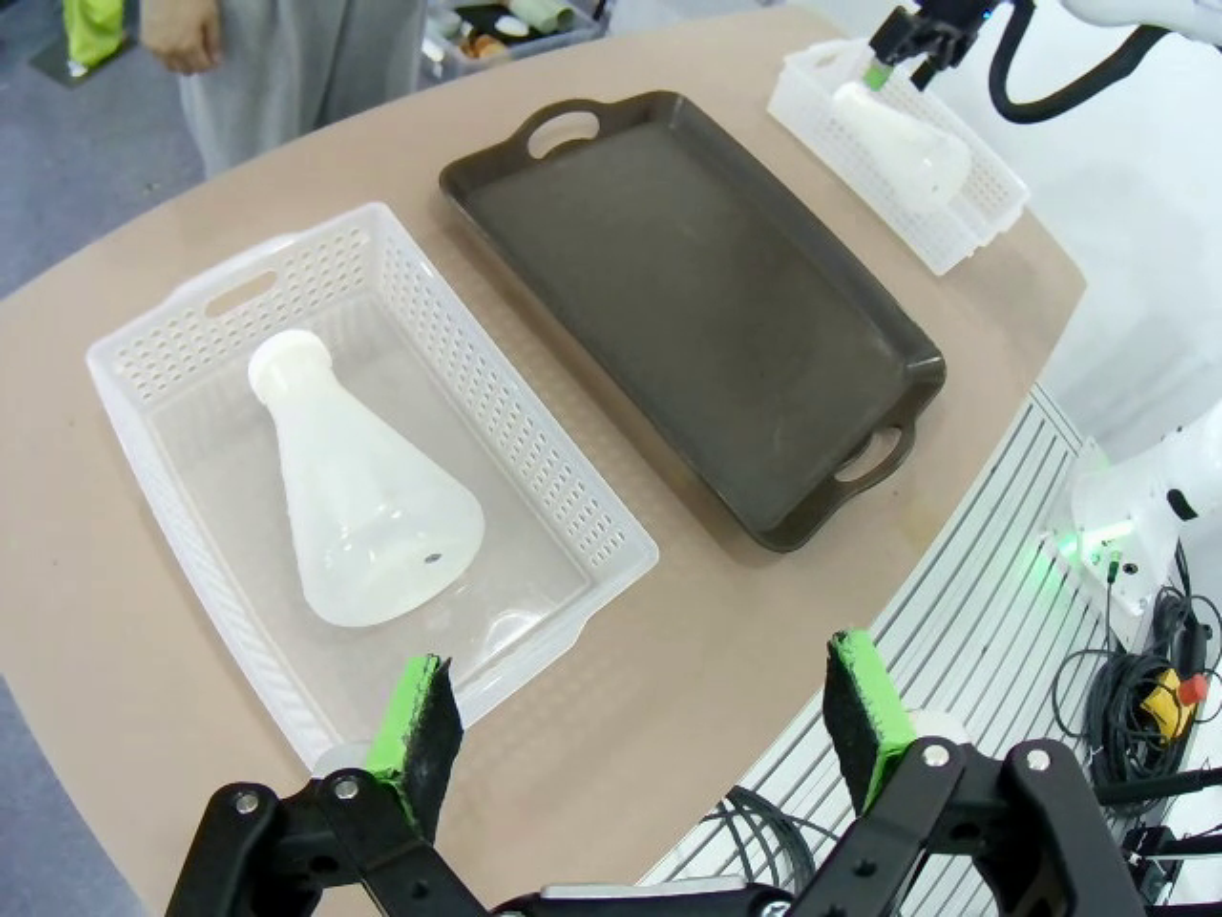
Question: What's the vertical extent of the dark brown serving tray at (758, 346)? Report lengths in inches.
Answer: 0.8 inches

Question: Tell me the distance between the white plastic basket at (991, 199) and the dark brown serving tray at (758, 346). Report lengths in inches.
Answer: 18.4 inches

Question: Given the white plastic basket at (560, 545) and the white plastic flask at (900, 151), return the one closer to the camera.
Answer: the white plastic basket

